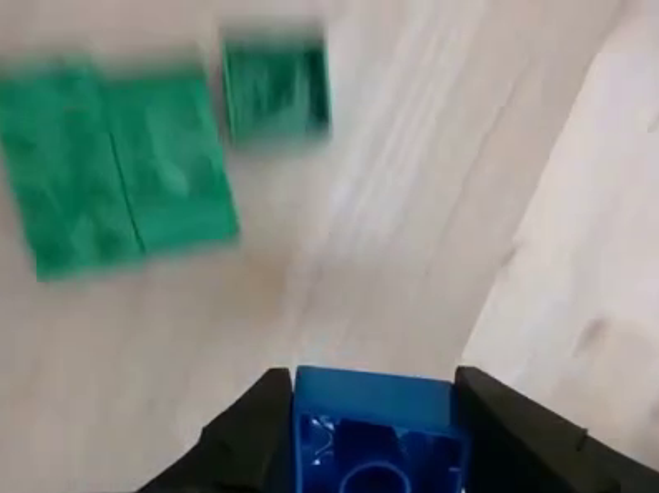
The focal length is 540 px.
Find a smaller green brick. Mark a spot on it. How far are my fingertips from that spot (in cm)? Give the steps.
Where the fingertips would meet: at (384, 392), depth ≈ 10.9 cm
Smaller green brick: at (276, 83), depth ≈ 16.7 cm
Forward = object depth − fingertip depth = 16.7 − 10.9 = 5.8 cm
Right of the fingertips ≈ -2.8 cm
Down from the fingertips ≈ -8.7 cm
Total distance = √(forward² + right² + down²) = √(5.8² + (-2.8)² + (-8.7)²) = 10.8 cm
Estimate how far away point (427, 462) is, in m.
0.093
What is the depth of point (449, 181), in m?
0.202
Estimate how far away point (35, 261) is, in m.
0.162
